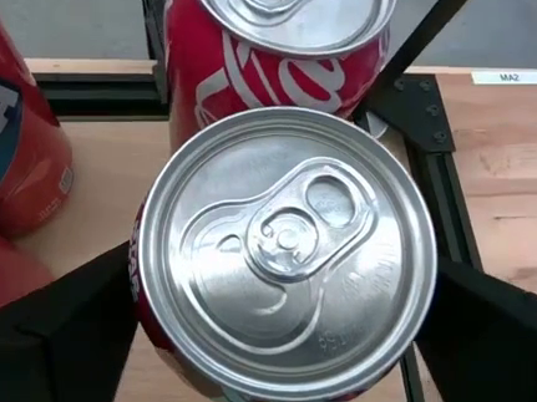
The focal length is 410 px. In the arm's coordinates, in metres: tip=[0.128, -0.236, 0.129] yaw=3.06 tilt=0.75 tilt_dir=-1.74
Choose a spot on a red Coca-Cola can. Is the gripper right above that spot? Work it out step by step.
Red Coca-Cola can: pixel (285, 249)
Going straight down, the gripper lands at: (274, 258)
Gap right in the picture ≈ -0.004 m
Gap up in the picture ≈ -0.007 m (measured in the arm's xy plane; from this camera angle, the point appears above the landing spot)
Picture right, in the arm's axes = (cos(yaw), sin(yaw)) = (cos(3.06), sin(3.06)) = (-0.997, 0.082)
Picture up, in the arm's axes = (-sin(yaw), cos(yaw)) = (-0.082, -0.997)
Move = gap right × picture right + gap up × picture up = -0.004 × (-0.997, 0.082) + (-0.007) × (-0.082, -0.997) = (0.005, 0.007) m
New position = tip + move = (0.128, -0.236) + (0.005, 0.007) = (0.133, -0.229) m
Length of the move = √(0.005² + 0.007²) = 0.009 m
Lined up (within 0.02 m)? 0.009 < 0.02, so yes
